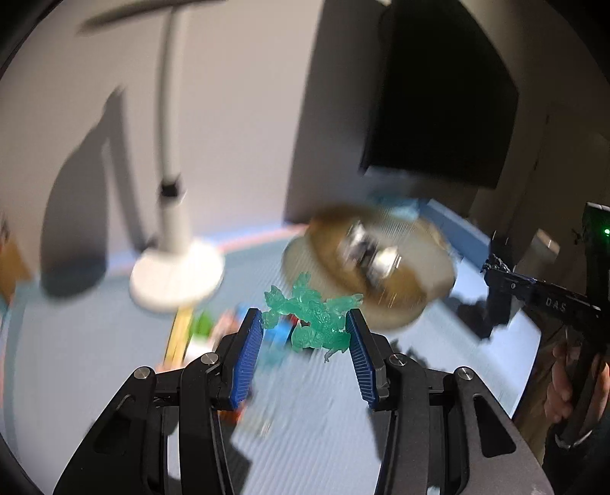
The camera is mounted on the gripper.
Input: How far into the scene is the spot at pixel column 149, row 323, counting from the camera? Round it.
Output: Roughly 26 centimeters from the viewpoint.
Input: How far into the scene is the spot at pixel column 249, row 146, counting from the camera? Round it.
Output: Roughly 38 centimeters from the viewpoint.
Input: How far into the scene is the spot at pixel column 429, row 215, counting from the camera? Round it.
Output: Roughly 63 centimeters from the viewpoint.
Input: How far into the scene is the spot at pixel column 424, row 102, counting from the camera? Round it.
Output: Roughly 35 centimeters from the viewpoint.
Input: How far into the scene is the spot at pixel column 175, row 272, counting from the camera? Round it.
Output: Roughly 32 centimeters from the viewpoint.
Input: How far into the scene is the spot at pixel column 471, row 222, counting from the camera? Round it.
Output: Roughly 113 centimeters from the viewpoint.
